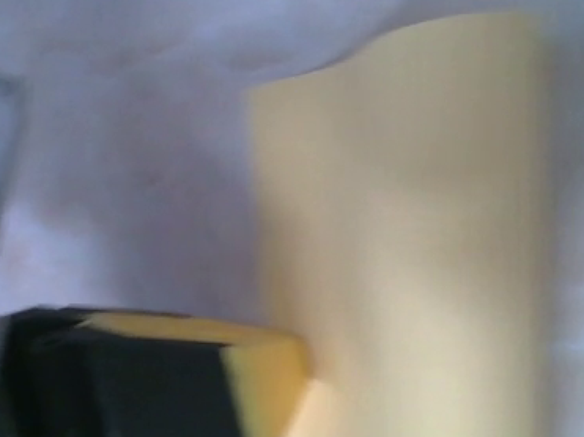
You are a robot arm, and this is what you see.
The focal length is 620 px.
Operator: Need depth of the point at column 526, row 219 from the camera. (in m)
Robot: 0.14 m
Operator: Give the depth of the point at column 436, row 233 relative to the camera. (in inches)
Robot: 6 in
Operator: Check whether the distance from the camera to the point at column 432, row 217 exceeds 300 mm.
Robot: Nope
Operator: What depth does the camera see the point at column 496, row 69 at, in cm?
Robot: 14 cm
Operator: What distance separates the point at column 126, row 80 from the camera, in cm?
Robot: 22 cm
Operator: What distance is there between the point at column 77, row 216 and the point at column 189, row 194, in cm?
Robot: 7 cm
